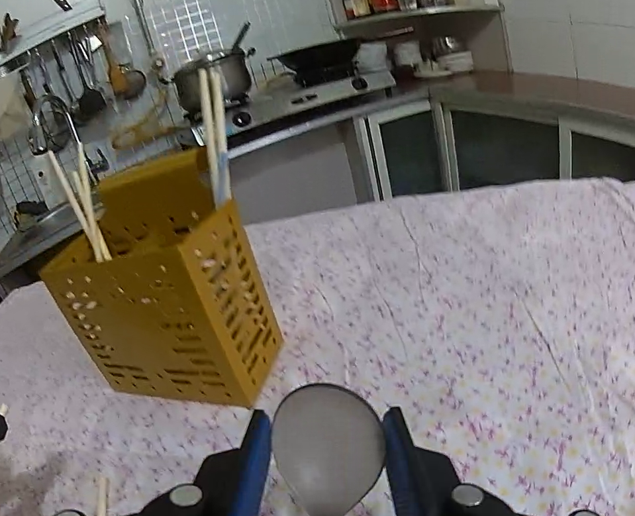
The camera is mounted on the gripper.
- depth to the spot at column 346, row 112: 1218 mm
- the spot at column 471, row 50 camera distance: 1676 mm
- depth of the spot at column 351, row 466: 104 mm
